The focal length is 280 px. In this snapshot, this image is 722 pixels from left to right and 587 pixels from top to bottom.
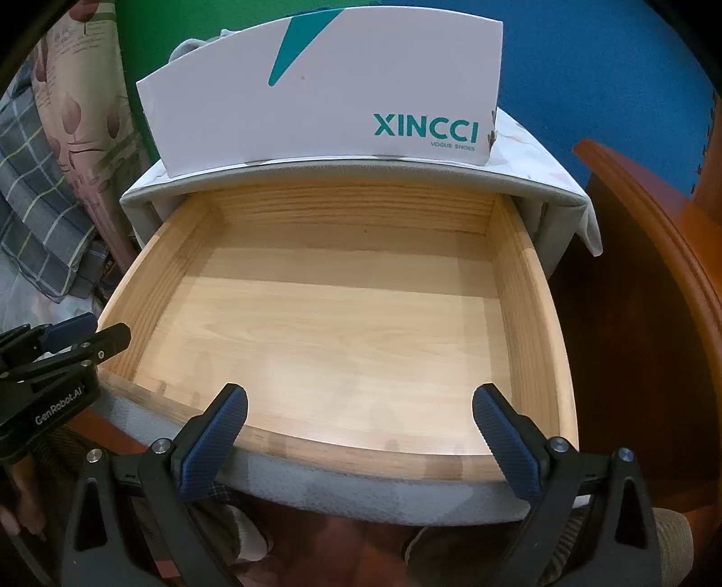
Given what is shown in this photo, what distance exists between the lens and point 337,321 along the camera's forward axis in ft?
0.862

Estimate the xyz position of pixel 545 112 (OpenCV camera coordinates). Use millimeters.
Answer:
(388, -407, 367)

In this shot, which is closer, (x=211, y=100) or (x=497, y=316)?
(x=211, y=100)

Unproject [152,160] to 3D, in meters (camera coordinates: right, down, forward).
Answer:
(-0.563, -0.404, 0.518)

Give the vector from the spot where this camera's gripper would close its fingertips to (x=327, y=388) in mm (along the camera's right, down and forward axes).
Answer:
(-27, 30, 96)

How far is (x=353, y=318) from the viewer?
0.265 meters

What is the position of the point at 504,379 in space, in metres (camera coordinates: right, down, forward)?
(0.134, 0.065, 0.224)

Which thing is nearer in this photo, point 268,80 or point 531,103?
point 268,80

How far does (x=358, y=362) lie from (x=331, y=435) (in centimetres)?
6.8

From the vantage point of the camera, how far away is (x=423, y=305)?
0.888 feet

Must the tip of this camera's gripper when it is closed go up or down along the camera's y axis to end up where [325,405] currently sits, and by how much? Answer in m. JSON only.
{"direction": "down", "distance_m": 0.042}

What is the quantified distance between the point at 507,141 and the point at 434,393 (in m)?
0.256

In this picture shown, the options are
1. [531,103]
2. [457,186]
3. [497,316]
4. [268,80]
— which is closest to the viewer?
[268,80]

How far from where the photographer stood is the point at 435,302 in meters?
0.273

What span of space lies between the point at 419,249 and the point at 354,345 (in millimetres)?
143

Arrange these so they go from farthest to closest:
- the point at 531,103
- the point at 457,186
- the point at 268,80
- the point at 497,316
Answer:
the point at 531,103 > the point at 497,316 > the point at 457,186 > the point at 268,80

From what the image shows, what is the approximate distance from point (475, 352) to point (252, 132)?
269 mm

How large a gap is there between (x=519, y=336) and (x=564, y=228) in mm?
109

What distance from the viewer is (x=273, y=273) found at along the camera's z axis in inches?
11.75

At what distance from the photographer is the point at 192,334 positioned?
255mm

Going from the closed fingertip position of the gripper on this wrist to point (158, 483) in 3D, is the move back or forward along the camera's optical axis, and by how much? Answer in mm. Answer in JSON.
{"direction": "back", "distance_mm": 80}

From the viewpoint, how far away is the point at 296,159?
18.8 centimetres

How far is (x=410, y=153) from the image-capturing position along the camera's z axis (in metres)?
0.178

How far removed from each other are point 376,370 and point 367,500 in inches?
5.48

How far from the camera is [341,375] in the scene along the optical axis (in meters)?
0.232

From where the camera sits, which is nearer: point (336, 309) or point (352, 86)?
point (352, 86)

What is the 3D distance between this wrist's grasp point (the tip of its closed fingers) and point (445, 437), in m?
0.116
